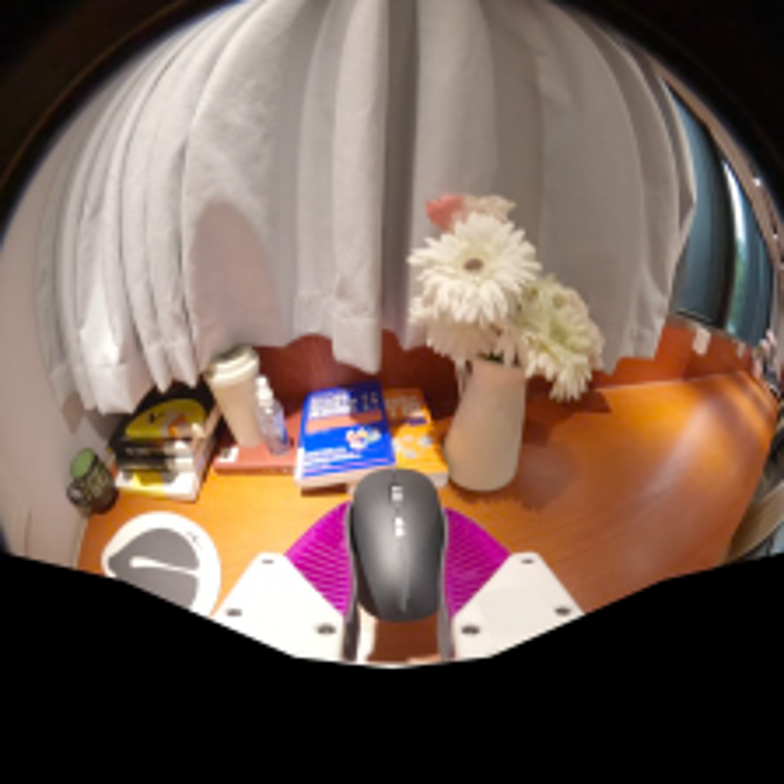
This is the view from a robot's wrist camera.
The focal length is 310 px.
### From the camera's view, does putting your hand on the right side of the blue book and pushing move the blue book toward the vase?
No.

### If some code reports x(the vase) > x(the blue book) for this photo, which way across the image, left or right, does its x-axis run?
Right.

